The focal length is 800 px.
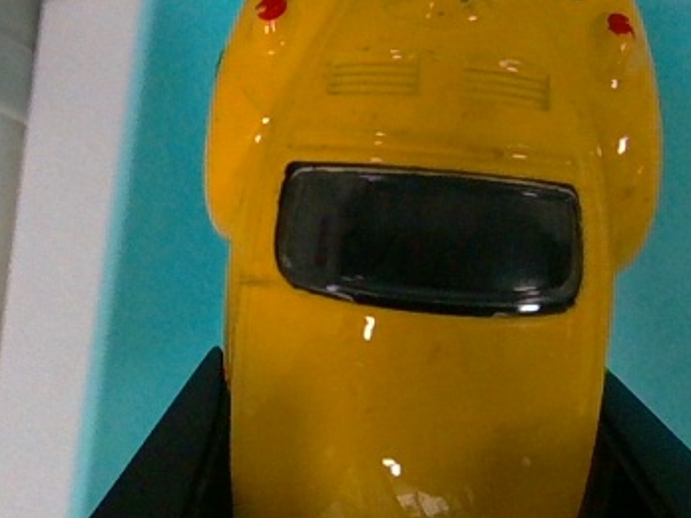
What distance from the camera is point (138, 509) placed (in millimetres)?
69

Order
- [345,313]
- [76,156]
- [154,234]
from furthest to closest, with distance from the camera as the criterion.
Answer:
[76,156], [154,234], [345,313]

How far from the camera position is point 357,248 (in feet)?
0.23

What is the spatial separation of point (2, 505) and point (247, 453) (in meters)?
0.32

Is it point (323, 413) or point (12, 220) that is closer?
point (323, 413)

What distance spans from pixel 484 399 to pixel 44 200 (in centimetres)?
34.5

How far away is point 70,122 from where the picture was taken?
37.6 cm

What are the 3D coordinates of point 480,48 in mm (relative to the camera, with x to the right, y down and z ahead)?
(12, -19, 72)

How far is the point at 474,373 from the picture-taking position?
0.07m

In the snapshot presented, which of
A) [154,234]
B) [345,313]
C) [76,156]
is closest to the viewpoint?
[345,313]

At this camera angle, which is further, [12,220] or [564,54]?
[12,220]

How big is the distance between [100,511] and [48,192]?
0.33m

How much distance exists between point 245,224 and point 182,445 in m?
0.02

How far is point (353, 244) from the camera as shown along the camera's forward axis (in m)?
0.07

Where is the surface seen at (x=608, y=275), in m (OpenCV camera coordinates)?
(0.024, 0.001, 0.073)

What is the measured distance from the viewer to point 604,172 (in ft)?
0.25

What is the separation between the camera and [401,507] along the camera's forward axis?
0.07 metres

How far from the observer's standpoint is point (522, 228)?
0.07 meters

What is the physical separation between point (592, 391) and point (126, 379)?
0.17 metres

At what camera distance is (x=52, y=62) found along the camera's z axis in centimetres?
38.4

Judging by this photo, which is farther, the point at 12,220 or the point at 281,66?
the point at 12,220

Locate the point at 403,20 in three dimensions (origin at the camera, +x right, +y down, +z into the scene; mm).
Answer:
(5, -22, 73)

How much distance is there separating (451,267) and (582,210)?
1.3 centimetres
